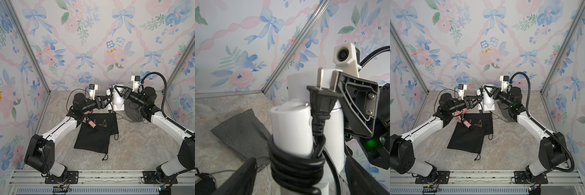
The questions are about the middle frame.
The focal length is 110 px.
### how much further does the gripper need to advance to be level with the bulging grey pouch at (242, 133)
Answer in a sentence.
Projected onto the approach axis, the distance from the fingertips to the bulging grey pouch at (242, 133) comes to 23.4 cm.

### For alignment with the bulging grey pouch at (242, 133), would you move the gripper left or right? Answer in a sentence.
With the gripper as reference, the bulging grey pouch at (242, 133) sits to the left.

